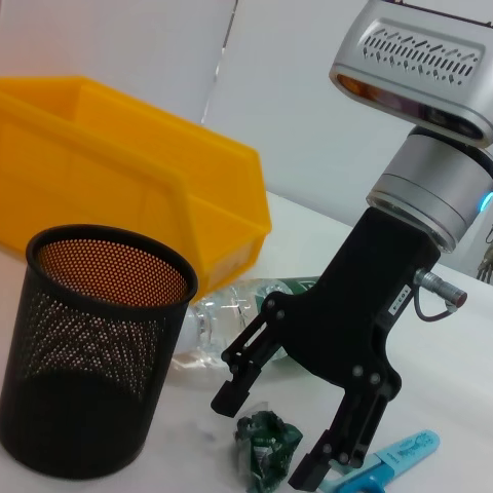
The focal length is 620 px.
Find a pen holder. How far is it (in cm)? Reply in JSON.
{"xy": [89, 370], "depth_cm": 29.3}
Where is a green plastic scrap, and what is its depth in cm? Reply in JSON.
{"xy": [268, 442], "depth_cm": 34.2}
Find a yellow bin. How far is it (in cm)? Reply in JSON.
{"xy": [69, 151], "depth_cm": 43.9}
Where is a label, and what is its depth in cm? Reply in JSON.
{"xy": [405, 292], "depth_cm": 31.9}
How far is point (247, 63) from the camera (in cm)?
82.0
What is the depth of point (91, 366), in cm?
29.2
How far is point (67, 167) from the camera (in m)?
0.445
